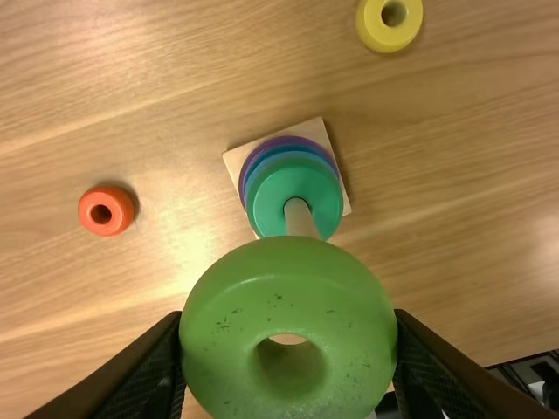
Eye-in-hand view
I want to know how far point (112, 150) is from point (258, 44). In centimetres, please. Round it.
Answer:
Around 15 centimetres.
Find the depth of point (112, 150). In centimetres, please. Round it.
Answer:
Around 29 centimetres.
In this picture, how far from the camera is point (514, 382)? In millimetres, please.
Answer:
Around 372 millimetres.
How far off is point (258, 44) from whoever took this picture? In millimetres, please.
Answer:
Around 267 millimetres.
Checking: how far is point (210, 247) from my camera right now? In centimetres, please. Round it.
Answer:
Around 31 centimetres.
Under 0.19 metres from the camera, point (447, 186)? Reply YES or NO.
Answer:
NO.
